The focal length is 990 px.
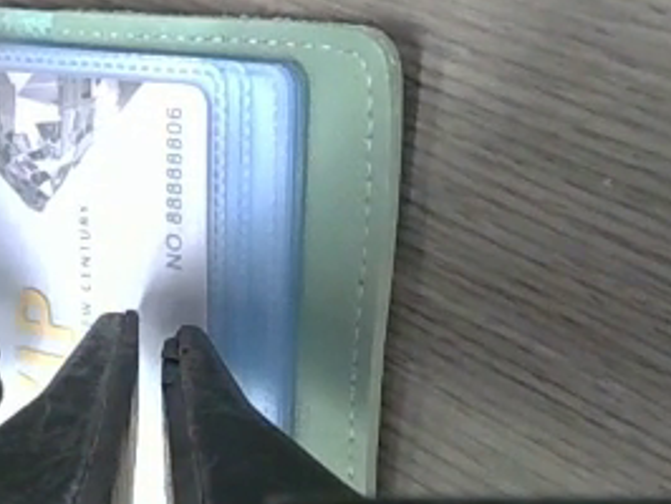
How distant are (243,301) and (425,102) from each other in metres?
0.038

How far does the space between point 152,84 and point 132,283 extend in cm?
3.1

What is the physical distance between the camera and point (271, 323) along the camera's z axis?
14.3 centimetres

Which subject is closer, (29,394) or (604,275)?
(604,275)

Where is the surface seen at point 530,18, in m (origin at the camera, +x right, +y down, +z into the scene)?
(0.024, -0.029, 0.126)

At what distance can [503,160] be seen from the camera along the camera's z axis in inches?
5.20

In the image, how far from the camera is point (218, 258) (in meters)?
0.143

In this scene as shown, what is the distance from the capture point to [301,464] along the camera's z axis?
0.299 feet

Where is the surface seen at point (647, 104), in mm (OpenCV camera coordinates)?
(36, -17, 123)

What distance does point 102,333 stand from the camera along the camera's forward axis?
133 mm

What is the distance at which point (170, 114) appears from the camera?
0.458 ft

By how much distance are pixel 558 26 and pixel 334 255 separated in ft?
0.137

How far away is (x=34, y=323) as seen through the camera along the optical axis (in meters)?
0.156

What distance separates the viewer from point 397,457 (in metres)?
0.149

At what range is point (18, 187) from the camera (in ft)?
0.490

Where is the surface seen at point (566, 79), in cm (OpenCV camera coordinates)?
(2.8, -2.1, 12.6)

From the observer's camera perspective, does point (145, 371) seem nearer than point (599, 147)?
No

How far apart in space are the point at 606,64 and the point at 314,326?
0.052 m

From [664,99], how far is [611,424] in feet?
0.137

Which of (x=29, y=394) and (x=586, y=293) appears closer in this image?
(x=586, y=293)
